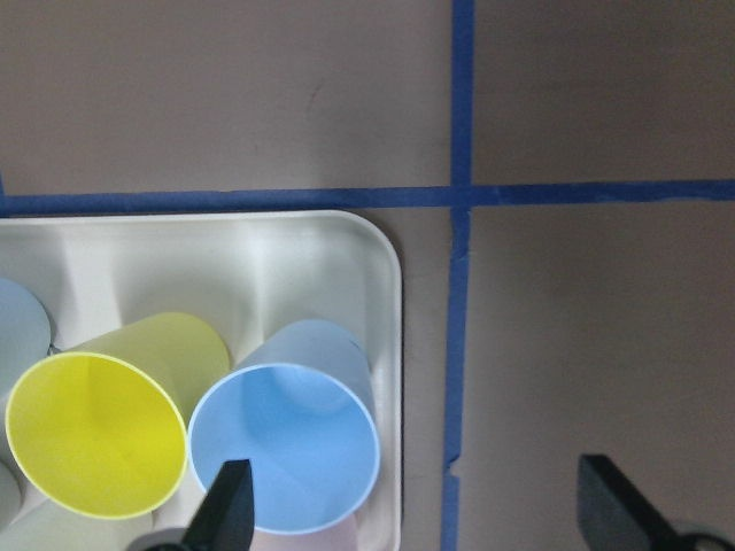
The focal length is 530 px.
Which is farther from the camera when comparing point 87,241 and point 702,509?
point 702,509

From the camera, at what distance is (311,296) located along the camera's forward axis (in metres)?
0.28

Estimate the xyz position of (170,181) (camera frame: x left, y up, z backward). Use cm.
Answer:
(10.1, 4.8, -26.9)

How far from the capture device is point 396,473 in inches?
11.50

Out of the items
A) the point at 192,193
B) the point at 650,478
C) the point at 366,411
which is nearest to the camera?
the point at 366,411

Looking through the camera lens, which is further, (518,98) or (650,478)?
(650,478)

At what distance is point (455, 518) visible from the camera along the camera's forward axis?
1.018 feet

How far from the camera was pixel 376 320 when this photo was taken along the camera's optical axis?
0.909 ft

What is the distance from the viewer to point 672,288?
26.7cm

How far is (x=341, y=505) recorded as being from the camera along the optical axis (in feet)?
0.69

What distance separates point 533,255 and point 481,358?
0.06 meters

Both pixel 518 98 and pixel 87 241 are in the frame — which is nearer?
pixel 518 98

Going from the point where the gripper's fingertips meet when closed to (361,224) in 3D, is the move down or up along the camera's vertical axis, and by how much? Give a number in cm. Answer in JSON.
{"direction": "up", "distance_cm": 8.3}

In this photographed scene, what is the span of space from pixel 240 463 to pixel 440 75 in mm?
191

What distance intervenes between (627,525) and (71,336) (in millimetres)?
283

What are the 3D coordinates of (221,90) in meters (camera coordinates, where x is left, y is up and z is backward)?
(0.072, 0.090, -0.256)

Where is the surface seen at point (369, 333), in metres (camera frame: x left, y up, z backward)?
(0.001, -0.029, -0.280)

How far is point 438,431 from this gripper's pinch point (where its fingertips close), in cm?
14.1

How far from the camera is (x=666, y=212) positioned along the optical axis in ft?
0.84

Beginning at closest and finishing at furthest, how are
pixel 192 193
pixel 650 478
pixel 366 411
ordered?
pixel 366 411 < pixel 192 193 < pixel 650 478

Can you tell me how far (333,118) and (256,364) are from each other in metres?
0.12

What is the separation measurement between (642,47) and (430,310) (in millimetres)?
156

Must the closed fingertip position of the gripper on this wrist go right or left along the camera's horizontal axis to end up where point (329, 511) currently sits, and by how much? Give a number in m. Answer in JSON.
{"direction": "left", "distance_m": 0.029}

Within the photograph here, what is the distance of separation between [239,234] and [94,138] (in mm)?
86

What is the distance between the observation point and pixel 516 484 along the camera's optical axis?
30.2 centimetres

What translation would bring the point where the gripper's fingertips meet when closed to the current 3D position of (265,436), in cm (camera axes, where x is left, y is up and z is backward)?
(6.2, -1.8, -9.2)

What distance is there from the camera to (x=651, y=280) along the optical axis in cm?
26.7
